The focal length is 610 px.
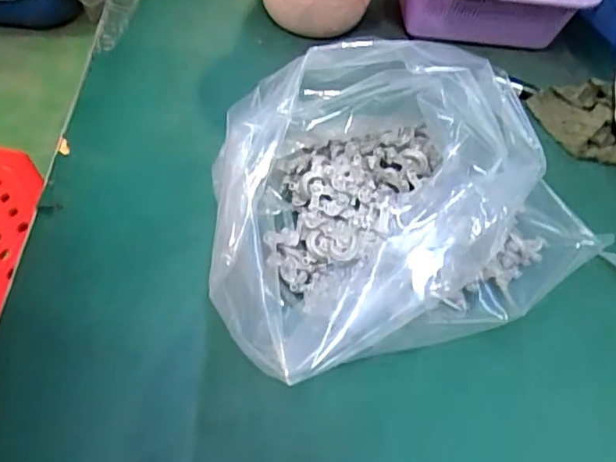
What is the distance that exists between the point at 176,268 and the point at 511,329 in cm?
23.3

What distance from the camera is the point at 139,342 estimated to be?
0.398m

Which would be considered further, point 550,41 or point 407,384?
point 550,41

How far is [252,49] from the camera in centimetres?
63.6

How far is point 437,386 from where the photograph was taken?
38.8cm

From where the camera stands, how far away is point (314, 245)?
423mm

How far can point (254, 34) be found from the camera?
665 mm

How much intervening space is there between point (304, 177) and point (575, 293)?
0.695 feet

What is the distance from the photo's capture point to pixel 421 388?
0.386m

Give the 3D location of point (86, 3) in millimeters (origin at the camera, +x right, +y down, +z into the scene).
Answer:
(-708, -728, 1905)

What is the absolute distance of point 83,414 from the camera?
357 mm

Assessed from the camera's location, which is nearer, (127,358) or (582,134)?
(127,358)

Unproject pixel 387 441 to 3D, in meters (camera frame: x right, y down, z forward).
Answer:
(0.046, 0.121, 0.367)

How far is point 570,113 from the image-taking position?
1.909 feet

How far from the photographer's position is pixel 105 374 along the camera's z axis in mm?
379

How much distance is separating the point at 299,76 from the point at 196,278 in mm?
158

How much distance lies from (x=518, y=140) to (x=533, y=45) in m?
0.364

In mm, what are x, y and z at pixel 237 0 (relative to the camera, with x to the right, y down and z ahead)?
(-87, -285, 735)

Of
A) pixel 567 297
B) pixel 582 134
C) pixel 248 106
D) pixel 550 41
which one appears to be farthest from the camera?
pixel 550 41

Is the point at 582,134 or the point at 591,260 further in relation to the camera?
the point at 582,134

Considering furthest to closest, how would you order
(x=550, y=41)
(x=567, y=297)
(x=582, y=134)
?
1. (x=550, y=41)
2. (x=582, y=134)
3. (x=567, y=297)

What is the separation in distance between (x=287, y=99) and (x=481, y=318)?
0.190m

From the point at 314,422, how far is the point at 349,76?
0.218 metres
